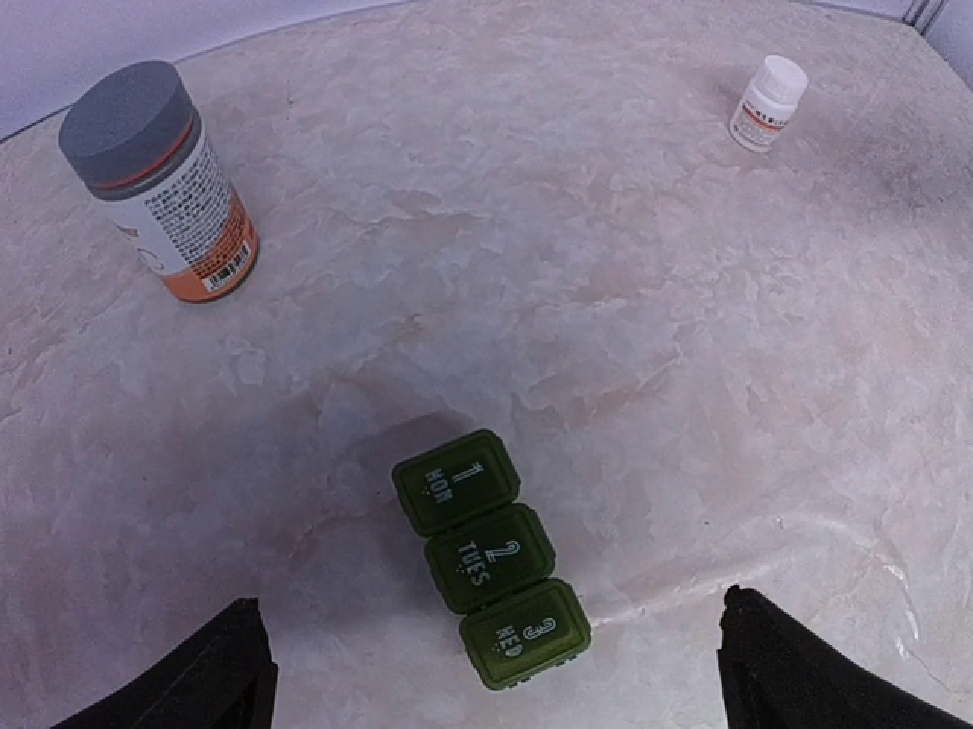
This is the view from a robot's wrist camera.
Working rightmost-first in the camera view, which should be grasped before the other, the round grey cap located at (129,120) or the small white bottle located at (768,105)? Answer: the small white bottle
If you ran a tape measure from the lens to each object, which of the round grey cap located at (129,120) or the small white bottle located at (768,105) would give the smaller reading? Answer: the round grey cap
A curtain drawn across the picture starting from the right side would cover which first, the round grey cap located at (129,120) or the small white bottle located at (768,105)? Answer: the small white bottle
